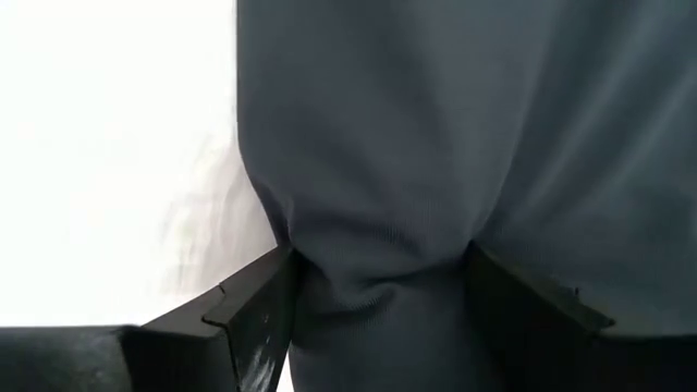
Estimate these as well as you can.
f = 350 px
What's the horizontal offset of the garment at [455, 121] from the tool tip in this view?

right 1.9cm

